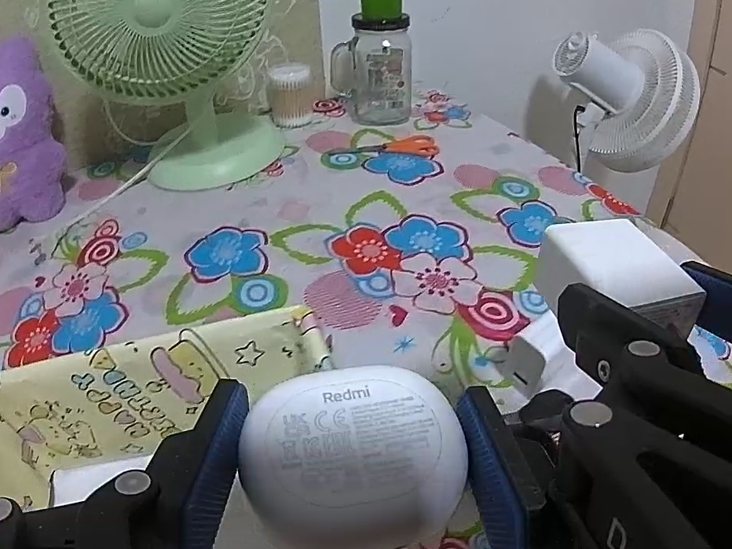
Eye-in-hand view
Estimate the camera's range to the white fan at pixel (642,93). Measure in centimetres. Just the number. 70.2
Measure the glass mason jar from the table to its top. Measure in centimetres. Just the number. 12.1
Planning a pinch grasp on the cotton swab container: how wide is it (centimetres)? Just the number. 6.2
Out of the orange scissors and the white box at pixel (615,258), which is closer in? white box
